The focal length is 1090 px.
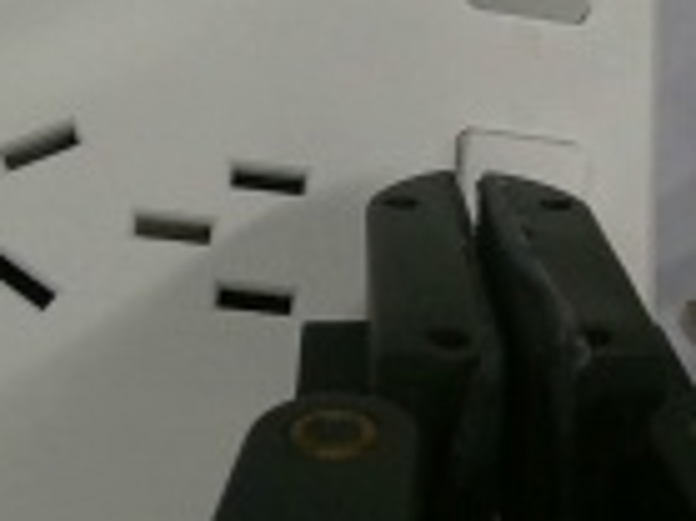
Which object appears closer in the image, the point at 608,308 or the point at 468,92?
the point at 608,308

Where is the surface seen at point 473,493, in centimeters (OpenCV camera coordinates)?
(0.9, 1.6, 7.6)

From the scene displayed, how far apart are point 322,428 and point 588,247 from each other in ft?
0.091

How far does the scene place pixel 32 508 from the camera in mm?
103

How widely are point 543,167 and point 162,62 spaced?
0.134 feet

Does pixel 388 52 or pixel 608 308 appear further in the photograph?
pixel 388 52

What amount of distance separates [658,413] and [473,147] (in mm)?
48

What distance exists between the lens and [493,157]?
0.368 ft

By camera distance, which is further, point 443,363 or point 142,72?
point 142,72

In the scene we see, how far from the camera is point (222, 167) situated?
0.366 feet

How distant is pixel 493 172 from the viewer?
107 millimetres

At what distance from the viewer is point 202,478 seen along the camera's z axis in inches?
4.08

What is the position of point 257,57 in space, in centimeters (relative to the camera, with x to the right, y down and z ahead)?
(-0.9, -2.1, 11.4)

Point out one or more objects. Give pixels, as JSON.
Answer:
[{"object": "rocker switch", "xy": [523, 162]}]

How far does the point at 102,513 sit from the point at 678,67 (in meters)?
0.093

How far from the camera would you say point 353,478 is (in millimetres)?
67

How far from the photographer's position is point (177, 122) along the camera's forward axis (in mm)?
112

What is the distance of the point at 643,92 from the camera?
0.117 meters
